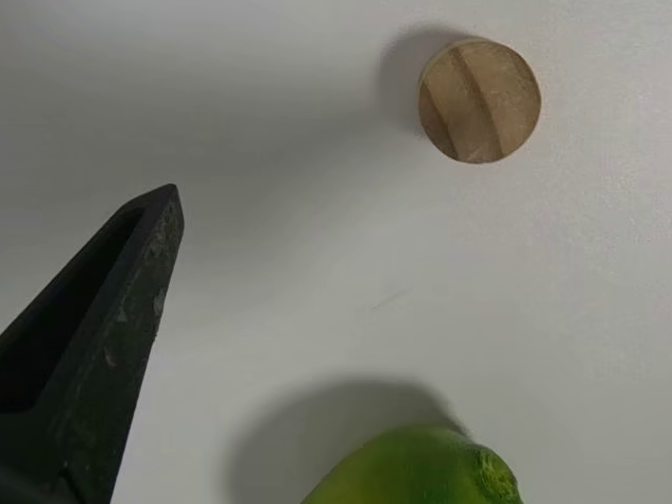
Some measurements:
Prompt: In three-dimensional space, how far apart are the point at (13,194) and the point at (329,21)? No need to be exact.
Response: Straight line: 11 cm.

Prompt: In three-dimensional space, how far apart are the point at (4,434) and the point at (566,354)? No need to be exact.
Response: Straight line: 18 cm.

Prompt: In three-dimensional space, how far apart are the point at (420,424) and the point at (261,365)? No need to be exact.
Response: Straight line: 6 cm.

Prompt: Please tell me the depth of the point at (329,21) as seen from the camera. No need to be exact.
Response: The point at (329,21) sits about 19 cm away.

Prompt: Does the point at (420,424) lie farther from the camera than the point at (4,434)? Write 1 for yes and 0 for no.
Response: 1

